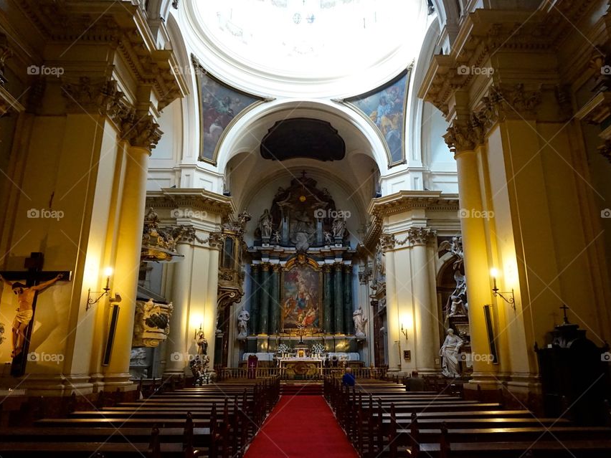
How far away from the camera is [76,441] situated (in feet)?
14.6

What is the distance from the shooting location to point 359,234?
26.6m

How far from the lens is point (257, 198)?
2714 cm

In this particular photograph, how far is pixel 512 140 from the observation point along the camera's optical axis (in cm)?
800

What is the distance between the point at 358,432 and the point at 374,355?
1715 cm

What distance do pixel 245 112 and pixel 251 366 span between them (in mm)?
11956

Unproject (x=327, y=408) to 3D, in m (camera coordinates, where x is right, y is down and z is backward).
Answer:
(0.58, 4.75, -12.05)

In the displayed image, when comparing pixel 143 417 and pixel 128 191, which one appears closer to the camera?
pixel 143 417

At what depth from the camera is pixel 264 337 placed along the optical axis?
2420 cm

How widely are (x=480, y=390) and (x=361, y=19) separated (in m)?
16.9

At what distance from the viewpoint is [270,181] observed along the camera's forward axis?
2716 centimetres

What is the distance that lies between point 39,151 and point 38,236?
4.99 feet

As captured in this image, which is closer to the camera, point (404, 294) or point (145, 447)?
point (145, 447)

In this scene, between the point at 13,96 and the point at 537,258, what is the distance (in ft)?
29.5

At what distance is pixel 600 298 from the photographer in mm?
7188

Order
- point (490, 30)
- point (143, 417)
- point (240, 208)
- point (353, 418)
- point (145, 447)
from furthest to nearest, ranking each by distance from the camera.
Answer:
1. point (240, 208)
2. point (490, 30)
3. point (353, 418)
4. point (143, 417)
5. point (145, 447)

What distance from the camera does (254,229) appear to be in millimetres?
26956

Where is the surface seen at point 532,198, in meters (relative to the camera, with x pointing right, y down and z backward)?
(3.87, -0.51, -7.69)

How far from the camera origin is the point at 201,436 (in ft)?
14.5

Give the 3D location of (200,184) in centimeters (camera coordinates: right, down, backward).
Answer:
(-398, -169, -1746)

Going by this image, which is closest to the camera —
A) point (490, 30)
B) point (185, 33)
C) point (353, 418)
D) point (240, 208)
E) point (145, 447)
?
point (145, 447)

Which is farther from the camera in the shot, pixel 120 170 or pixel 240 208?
pixel 240 208

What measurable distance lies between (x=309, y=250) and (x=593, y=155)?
1944 cm
